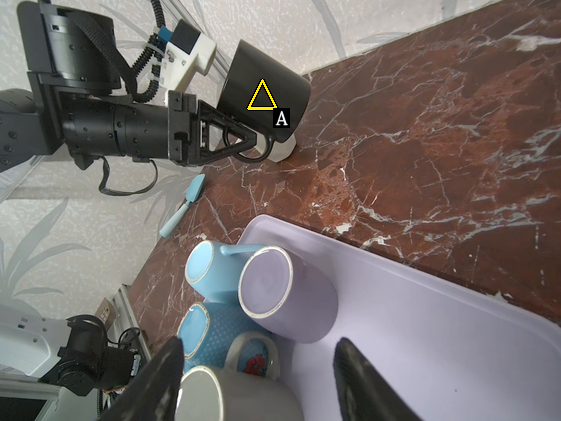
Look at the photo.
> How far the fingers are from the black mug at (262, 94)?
It's 24.4 cm.
